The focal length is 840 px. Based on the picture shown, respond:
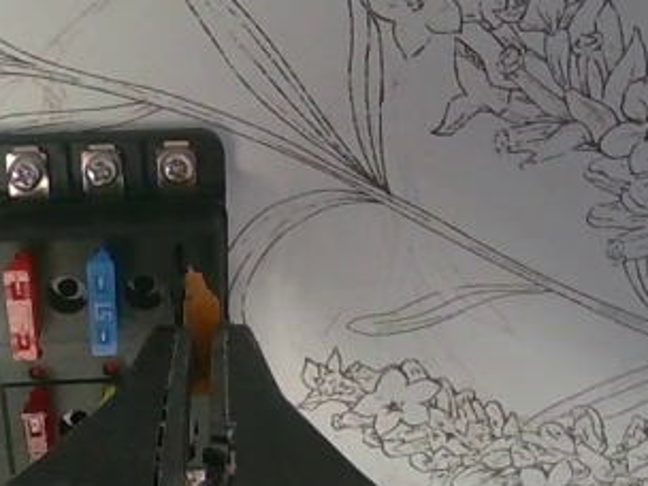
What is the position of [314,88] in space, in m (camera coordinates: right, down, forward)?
(-0.002, -0.032, 0.176)

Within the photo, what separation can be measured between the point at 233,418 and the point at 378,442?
11.8 cm

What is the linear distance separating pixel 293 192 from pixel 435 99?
0.036 metres

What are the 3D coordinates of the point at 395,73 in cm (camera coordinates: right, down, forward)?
(1.4, -3.5, 17.9)

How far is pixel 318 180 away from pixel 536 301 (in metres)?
0.061

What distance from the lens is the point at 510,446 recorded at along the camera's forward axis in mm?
217

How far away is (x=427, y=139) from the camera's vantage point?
185mm

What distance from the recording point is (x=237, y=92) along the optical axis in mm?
173

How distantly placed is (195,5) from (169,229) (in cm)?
4.5

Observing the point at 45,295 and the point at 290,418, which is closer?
the point at 290,418

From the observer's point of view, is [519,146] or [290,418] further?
[519,146]

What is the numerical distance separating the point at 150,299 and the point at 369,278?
0.177 ft

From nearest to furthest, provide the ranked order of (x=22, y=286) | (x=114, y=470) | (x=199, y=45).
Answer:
(x=114, y=470) → (x=22, y=286) → (x=199, y=45)

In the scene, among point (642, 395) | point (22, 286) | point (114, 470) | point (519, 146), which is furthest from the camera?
point (642, 395)

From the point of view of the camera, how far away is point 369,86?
178 mm

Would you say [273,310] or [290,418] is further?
[273,310]

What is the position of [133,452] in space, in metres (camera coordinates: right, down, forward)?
(-0.020, 0.022, 0.085)

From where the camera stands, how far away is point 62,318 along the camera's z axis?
0.158 meters

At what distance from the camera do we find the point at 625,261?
0.671 feet

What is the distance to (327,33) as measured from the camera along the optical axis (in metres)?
0.173

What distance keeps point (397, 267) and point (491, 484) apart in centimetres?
6.7

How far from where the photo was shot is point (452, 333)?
0.202 m

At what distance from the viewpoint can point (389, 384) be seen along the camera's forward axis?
0.668 ft
